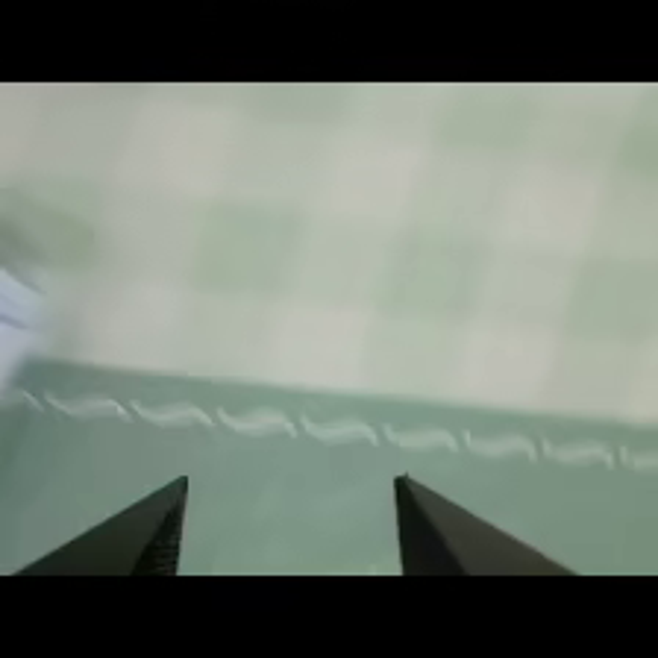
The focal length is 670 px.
- Which is nearest the camera out of point (453,547) and point (356,192)? Answer in a sentence.
- From the camera's viewpoint, the closer of point (453,547) and point (356,192) is point (453,547).
- Estimate how far from the lens point (603,456) is. Answer in a sentence.
- From the lens, point (603,456) is about 30.5 cm away.
- Can you measure point (453,547) to point (492,500)? Answer in a sentence.
- The vector from point (453,547) to point (492,500) has a length of 16.7 cm.
- What distance separates point (345,142) from the camera? Answer in a sentence.
- The camera's distance to point (345,142) comes out to 27.6 cm.
- I'd like the distance from the camera to point (148,274). Answer in a sentence.
- The distance from the camera to point (148,274) is 28.1 cm.
- Need depth of point (403,327) from the camera. Answer in a sentence.
- The distance between the lens and point (403,327) is 29.1 cm.
- How far back from the lens is point (492,500)? Answer in a sentence.
- The camera's distance to point (492,500) comes out to 30.5 cm.
- Using depth, how far is point (148,274) from point (345,142)? Answer in a sentence.
- Going straight from point (148,274) to point (345,142) covers 9.8 cm.
